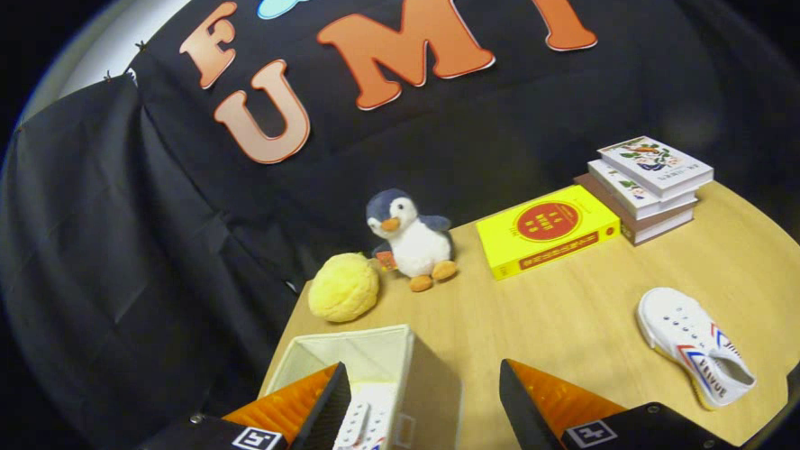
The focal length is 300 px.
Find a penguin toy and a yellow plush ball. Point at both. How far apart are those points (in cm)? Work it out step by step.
Penguin toy: pixel (411, 240), depth ~ 57.0 cm
Yellow plush ball: pixel (345, 287), depth ~ 56.1 cm
Gap across the image ~ 16.6 cm
Depth gap = 57.0 - 56.1 = 0.9 cm
Distance = sqrt(gap across the image**2 + depth gap**2) = sqrt(16.6**2 + 0.9**2) = 16.6 cm
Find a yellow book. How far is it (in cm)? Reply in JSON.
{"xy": [545, 231], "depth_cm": 53.1}
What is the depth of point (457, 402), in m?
0.340
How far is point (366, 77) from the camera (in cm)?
59.4
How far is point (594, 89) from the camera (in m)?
0.556
